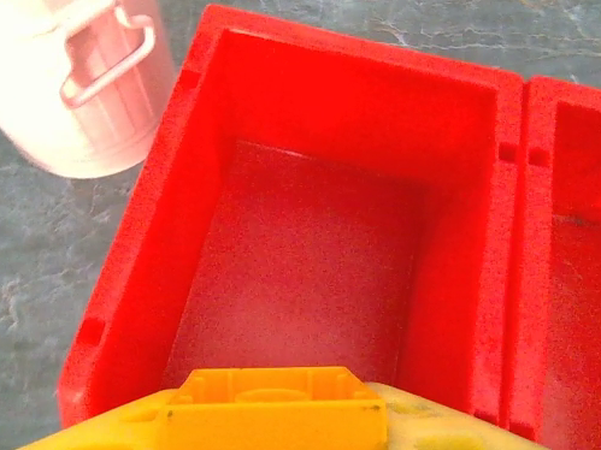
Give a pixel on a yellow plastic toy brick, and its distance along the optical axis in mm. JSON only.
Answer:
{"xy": [271, 422], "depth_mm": 59}

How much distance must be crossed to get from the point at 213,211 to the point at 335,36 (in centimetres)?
9.6

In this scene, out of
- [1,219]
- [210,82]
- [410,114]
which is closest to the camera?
[210,82]

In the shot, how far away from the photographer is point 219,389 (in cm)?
8.2

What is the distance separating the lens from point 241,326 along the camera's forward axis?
20.8cm

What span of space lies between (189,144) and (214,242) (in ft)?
0.221

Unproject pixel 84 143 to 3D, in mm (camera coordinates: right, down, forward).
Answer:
(-95, -36, 204)

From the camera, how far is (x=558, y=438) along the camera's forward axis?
0.667ft

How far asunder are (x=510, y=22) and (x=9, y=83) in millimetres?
270

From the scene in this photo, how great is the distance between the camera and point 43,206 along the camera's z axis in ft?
0.733

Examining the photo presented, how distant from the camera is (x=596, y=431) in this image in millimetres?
206

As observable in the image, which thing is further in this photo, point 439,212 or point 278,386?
point 439,212

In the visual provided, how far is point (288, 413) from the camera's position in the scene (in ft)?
0.195

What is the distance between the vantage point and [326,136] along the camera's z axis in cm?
22.0

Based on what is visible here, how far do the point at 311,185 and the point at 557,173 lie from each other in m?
0.108

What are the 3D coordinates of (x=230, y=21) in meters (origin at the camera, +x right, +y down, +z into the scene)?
(-0.025, -0.074, 0.172)

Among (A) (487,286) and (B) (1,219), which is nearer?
(A) (487,286)

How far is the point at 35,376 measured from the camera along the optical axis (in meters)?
0.196
